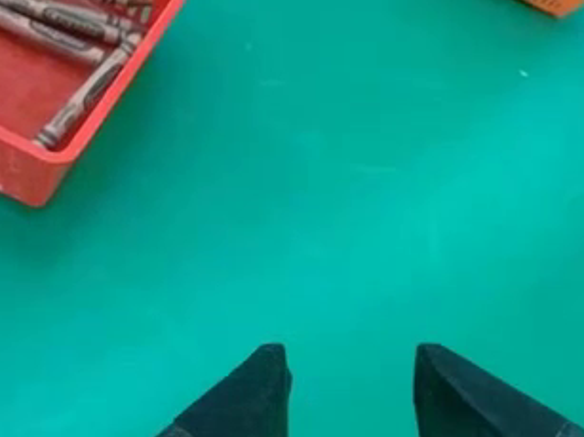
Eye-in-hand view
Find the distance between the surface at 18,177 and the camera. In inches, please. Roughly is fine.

9in from the camera.

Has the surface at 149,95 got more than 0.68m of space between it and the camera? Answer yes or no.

No

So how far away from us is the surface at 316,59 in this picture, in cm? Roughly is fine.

Roughly 37cm.

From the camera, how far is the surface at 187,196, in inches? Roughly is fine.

The surface at 187,196 sits about 11in away.

